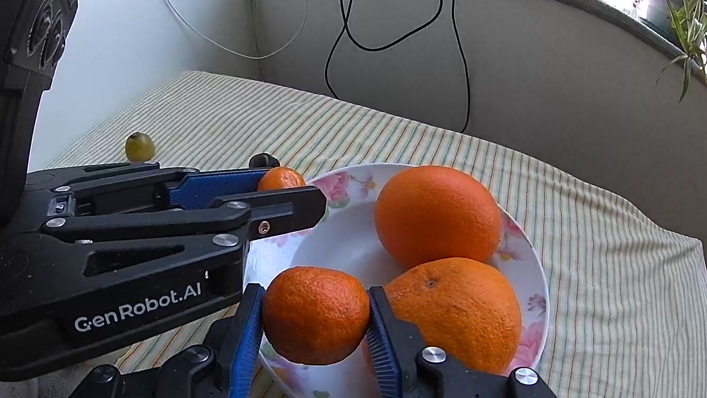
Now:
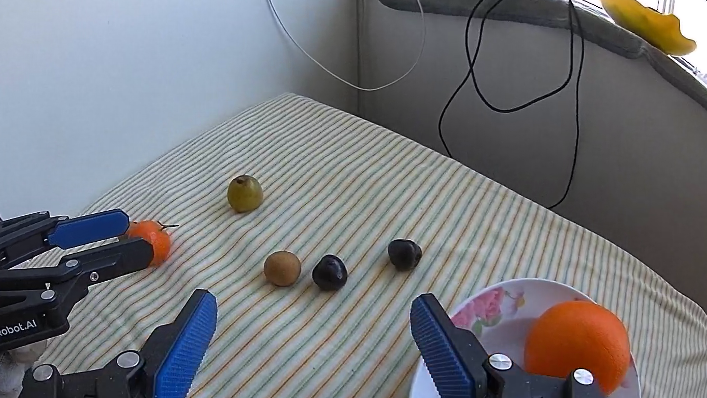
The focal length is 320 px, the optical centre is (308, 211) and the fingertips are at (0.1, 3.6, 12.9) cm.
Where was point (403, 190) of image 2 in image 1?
[271, 123]
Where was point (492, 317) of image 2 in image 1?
[339, 200]
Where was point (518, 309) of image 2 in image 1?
[369, 192]
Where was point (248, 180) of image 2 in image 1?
[140, 135]
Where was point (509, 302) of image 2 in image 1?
[357, 186]
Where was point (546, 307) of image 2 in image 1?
[389, 179]
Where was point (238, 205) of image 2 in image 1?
[133, 157]
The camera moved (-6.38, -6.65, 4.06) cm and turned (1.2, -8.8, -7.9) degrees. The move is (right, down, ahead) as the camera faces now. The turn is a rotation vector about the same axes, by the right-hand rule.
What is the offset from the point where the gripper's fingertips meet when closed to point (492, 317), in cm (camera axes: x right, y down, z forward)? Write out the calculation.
In image 1: (339, 200)
Lens distortion: too large to triangulate
Estimated depth ≈ 17.3 cm
Right of the camera ≈ 11.9 cm
Down from the camera ≈ 6.8 cm
From the fingertips = (right, down, depth) − fingertips = (11.9, 6.8, 17.3) − (0.1, 3.6, 12.9) = (11.8, 3.2, 4.4) cm
Between the fingers? no
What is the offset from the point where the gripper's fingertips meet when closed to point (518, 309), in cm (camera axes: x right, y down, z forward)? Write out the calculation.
In image 1: (369, 192)
Lens distortion: too large to triangulate
Estimated depth ≈ 17.3 cm
Right of the camera ≈ 14.1 cm
Down from the camera ≈ 6.5 cm
From the fingertips = (right, down, depth) − fingertips = (14.1, 6.5, 17.3) − (0.1, 3.6, 12.9) = (14.0, 2.9, 4.4) cm
Between the fingers? no
